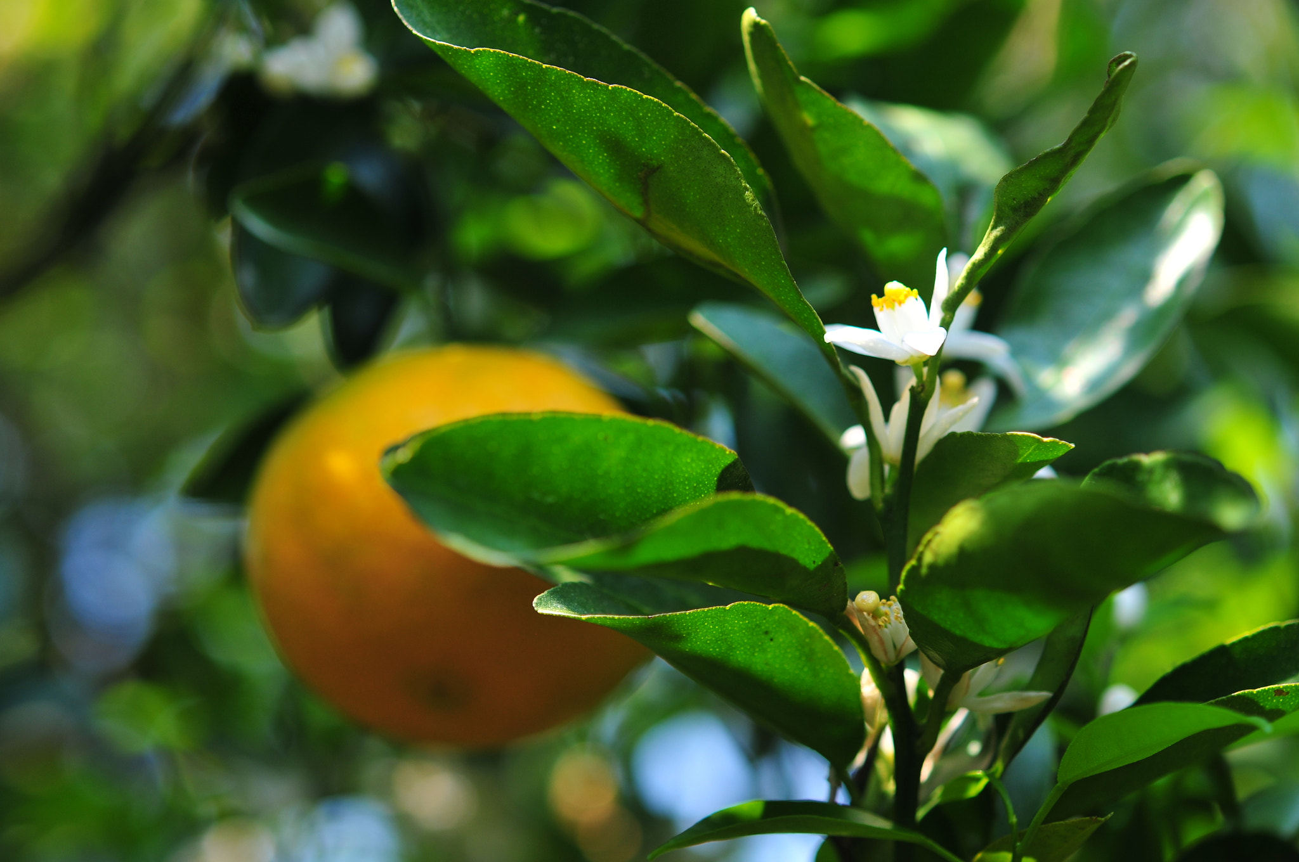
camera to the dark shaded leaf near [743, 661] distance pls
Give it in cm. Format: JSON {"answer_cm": 18.3}
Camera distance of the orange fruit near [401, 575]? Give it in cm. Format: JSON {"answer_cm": 24.9}
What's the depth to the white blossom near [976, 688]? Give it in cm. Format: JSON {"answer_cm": 19.8}
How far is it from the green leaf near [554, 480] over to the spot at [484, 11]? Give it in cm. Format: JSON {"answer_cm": 7.6}
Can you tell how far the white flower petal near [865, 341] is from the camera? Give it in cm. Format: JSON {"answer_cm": 18.9}
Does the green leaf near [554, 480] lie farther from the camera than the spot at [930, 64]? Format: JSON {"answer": false}
